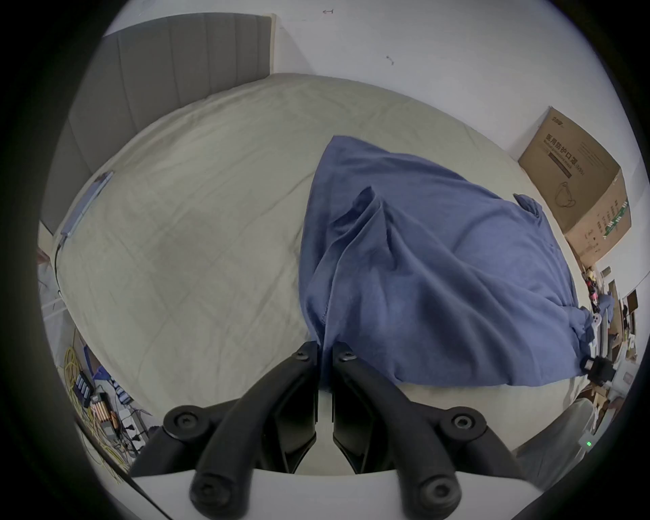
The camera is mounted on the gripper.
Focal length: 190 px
Q1. Where along the depth axis is the surface at [214, 194], counting from the camera?
(A) 6.7 in
(B) 14.6 in
A1. A

Q2. Give me the range from the camera to the surface at [293, 267].
(A) 0.6 in
(B) 1.3 in
(C) 2.7 in
(D) 5.5 in
A2. D

Q3. Along the viewing direction, how far away is the surface at [285, 296]?
(A) 5.1 in
(B) 2.9 in
A3. A

Q4. How far off is the surface at [185, 117] from whoever took this picture?
(A) 11.1 in
(B) 54.6 in
(C) 32.1 in
(D) 18.9 in
A4. A

Q5. Is the surface at [370, 380] less than 1.6 in from the camera?
(A) No
(B) Yes
A5. A

Q6. From the surface at [293, 267], how far is the surface at [171, 212]?
(A) 11.8 in
(B) 5.7 in
A6. B

